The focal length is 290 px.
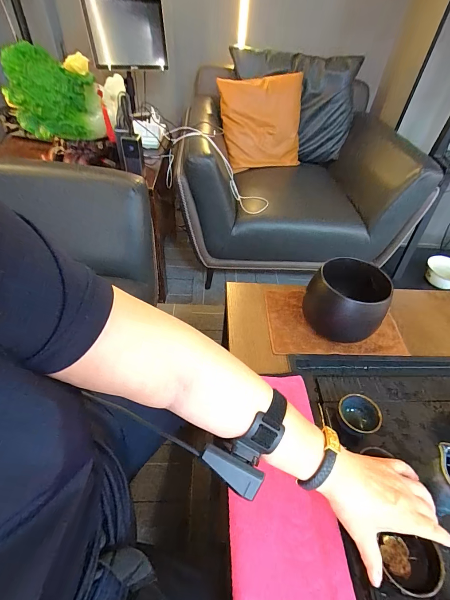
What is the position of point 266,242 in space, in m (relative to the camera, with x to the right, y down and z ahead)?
(0.179, -0.229, 1.268)

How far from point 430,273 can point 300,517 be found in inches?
60.29

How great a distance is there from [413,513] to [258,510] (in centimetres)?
17.4

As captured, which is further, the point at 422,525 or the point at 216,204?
the point at 216,204

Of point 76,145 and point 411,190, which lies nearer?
point 76,145

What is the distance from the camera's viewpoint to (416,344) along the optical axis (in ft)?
2.005

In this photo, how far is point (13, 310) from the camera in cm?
18.0

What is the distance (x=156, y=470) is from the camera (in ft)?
2.754

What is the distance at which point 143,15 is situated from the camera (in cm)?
167.3

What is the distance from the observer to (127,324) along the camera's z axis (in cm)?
23.1

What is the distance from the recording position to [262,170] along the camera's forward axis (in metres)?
1.506

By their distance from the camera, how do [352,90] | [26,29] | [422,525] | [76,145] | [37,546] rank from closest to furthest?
[37,546] < [422,525] < [76,145] < [26,29] < [352,90]

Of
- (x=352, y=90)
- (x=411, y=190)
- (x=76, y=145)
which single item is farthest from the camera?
(x=352, y=90)

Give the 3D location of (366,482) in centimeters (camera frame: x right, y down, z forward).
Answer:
(15.3, 19.9, 29.0)

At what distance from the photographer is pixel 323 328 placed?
543 millimetres

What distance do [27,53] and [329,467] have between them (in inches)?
47.22

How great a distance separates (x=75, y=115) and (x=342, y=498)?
1161 millimetres

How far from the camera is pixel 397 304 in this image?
663 millimetres

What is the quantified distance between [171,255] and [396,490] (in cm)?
147.2

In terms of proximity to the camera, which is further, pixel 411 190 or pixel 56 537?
pixel 411 190

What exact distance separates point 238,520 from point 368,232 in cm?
120.3

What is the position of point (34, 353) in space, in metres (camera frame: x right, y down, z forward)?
(-0.124, 0.037, 0.193)

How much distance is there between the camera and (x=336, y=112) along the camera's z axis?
1.572m
